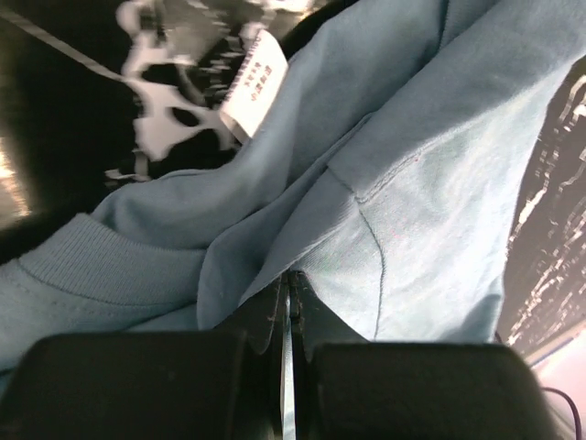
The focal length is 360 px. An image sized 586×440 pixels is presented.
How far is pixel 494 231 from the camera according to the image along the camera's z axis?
0.707 ft

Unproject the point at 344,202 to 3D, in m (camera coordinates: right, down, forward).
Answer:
(0.018, -0.007, 0.126)

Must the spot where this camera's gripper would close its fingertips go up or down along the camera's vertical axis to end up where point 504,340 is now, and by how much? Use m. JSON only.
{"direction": "down", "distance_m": 0.130}

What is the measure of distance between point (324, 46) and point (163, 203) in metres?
0.066

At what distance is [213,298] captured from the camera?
12.3 cm

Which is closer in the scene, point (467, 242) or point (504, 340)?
point (467, 242)

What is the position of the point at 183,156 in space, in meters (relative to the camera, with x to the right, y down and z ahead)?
(-0.033, -0.020, 0.105)

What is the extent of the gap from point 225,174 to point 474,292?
210 mm

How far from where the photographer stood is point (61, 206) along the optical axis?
9.7 centimetres

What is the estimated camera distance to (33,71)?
0.077m

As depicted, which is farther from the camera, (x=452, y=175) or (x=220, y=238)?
(x=452, y=175)

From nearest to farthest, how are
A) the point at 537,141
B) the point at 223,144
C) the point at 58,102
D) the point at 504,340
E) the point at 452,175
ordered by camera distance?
the point at 58,102 → the point at 223,144 → the point at 452,175 → the point at 537,141 → the point at 504,340

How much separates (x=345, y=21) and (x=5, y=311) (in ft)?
0.407

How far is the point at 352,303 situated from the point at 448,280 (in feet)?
0.261

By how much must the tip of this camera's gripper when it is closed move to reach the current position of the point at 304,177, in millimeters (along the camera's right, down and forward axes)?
(5, -35, -25)

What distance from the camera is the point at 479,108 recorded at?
0.120m

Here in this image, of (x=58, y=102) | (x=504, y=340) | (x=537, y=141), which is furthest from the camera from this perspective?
(x=504, y=340)

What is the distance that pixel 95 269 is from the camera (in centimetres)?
10.1

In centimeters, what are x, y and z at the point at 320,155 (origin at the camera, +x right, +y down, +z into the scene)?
(0.9, -2.4, 12.7)

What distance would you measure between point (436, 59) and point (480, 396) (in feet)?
0.391

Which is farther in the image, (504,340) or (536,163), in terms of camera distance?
(504,340)

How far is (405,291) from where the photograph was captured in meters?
0.191

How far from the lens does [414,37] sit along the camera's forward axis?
0.120m

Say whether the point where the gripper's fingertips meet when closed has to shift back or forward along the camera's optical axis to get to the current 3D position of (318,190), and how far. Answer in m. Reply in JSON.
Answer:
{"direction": "back", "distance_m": 0.023}

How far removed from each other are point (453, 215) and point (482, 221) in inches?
1.35

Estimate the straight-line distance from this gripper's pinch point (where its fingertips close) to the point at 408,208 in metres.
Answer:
0.057

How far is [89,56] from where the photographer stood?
80mm
